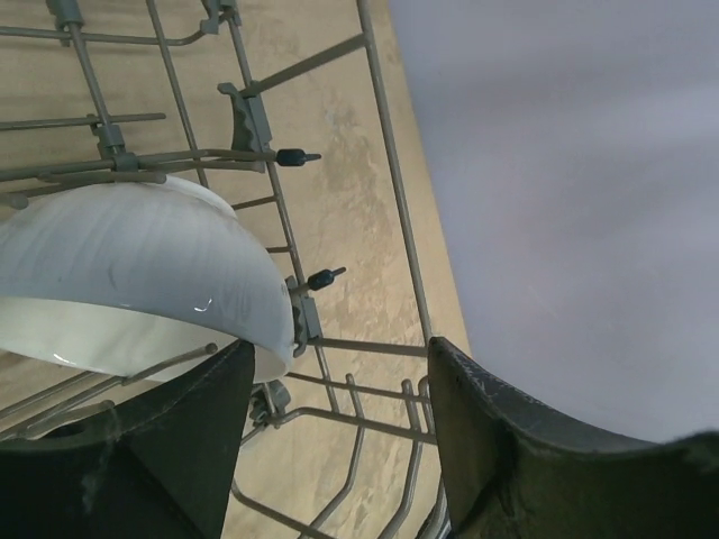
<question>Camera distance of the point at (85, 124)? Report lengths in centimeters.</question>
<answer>23.7 centimeters</answer>
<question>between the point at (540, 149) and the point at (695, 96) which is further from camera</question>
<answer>The point at (540, 149)</answer>
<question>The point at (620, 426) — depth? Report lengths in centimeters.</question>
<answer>57.5 centimeters</answer>
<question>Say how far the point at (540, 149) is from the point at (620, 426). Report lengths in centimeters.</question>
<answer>37.9 centimeters</answer>
